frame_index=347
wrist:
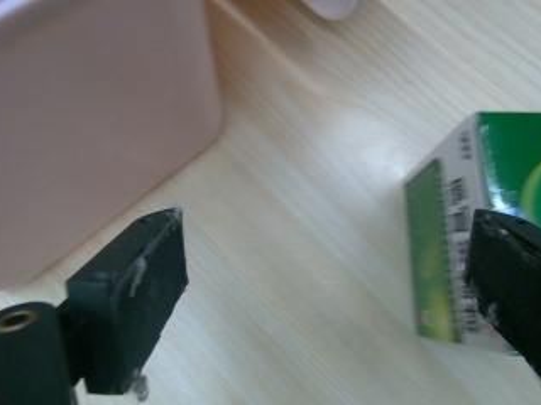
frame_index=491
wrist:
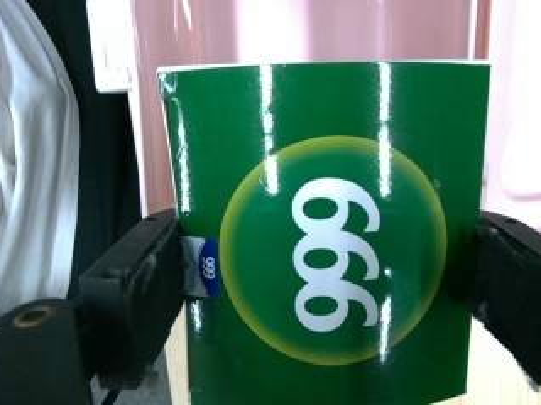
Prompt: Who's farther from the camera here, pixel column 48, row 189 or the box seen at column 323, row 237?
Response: Pixel column 48, row 189 is more distant.

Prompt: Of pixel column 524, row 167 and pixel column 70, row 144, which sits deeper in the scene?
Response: Probably pixel column 70, row 144.

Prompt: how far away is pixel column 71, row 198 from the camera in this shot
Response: It's about 0.374 m away.

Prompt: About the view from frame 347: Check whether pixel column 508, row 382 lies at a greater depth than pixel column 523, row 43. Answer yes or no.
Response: no

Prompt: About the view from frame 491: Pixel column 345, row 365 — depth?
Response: I'd say 0.087 m.

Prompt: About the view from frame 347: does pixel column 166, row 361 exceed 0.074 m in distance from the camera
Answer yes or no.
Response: yes

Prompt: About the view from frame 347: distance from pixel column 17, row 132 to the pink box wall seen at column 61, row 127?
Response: Close to 0.013 m.

